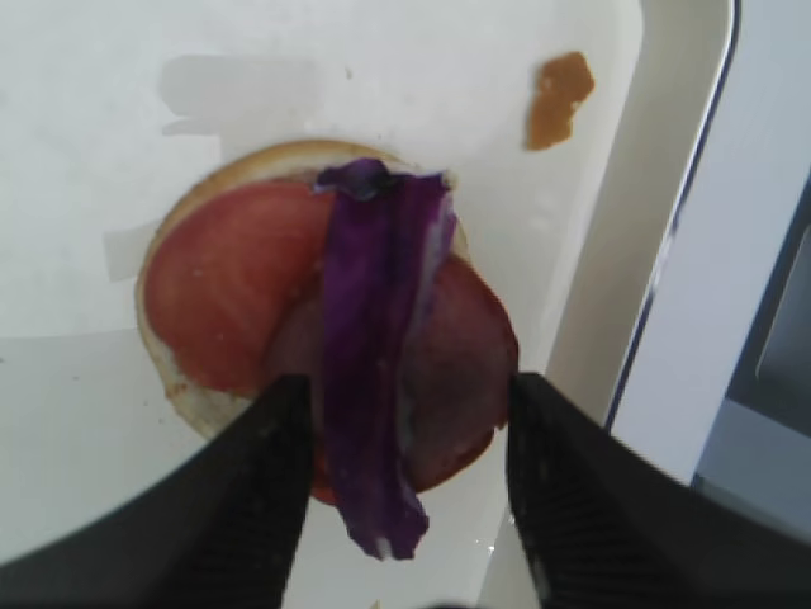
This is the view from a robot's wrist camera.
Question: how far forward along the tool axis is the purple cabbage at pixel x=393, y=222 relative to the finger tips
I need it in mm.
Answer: ~21mm

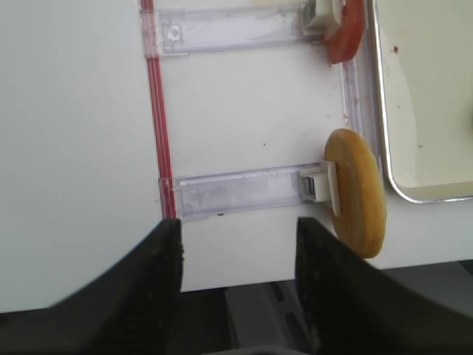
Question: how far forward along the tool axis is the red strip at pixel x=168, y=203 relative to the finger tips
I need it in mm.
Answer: ~173mm

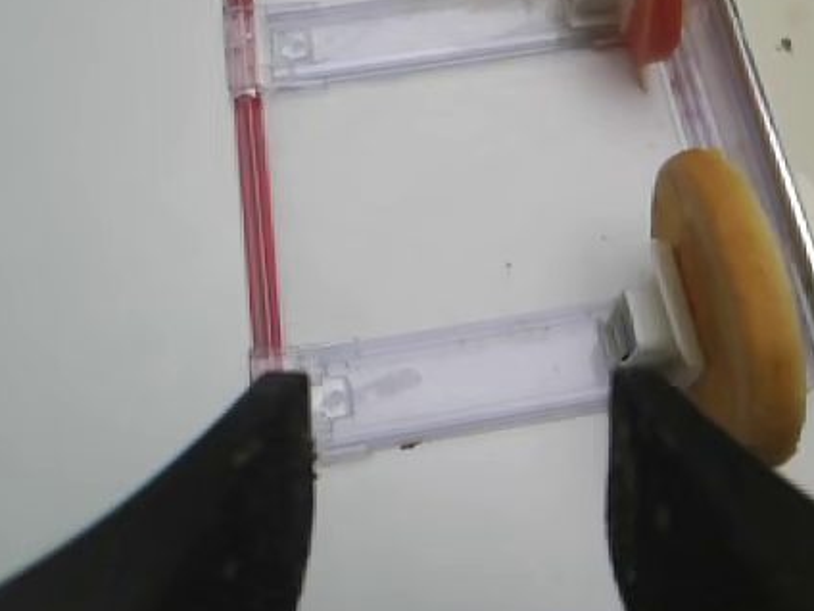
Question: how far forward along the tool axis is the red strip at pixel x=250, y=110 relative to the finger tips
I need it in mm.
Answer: ~248mm

